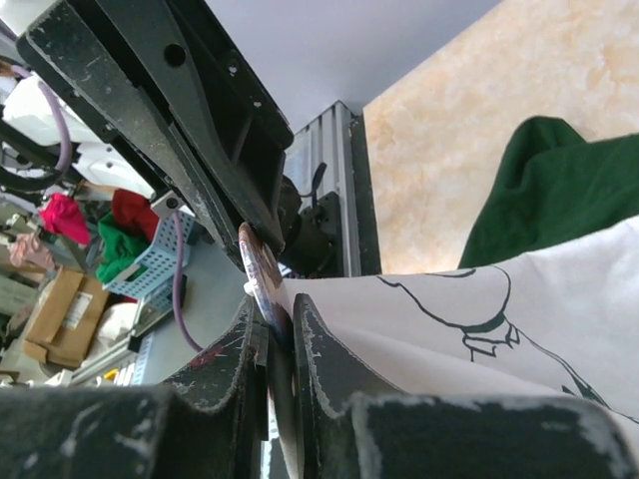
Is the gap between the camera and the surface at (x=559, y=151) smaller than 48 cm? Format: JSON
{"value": true}
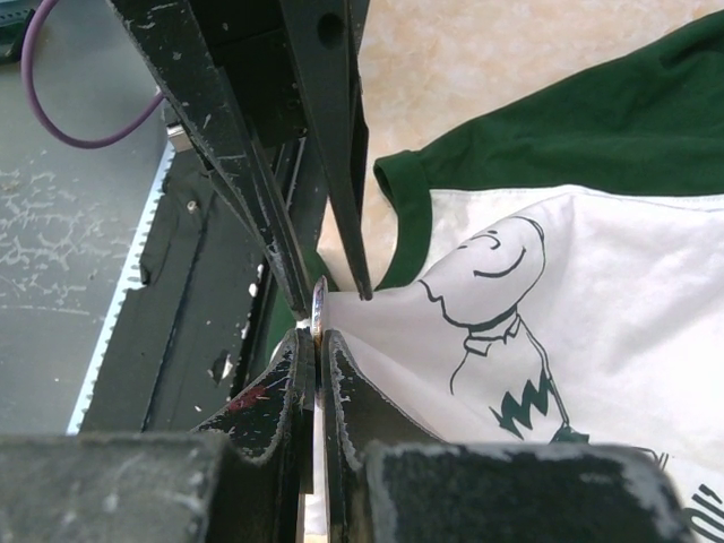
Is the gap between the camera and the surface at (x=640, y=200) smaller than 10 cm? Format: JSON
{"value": false}
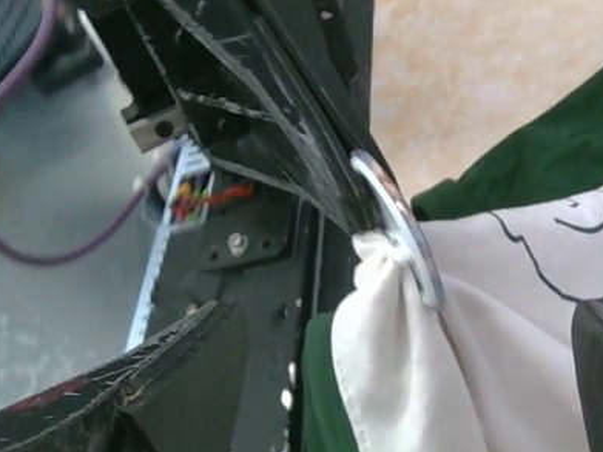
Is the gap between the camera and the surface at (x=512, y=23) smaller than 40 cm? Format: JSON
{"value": false}
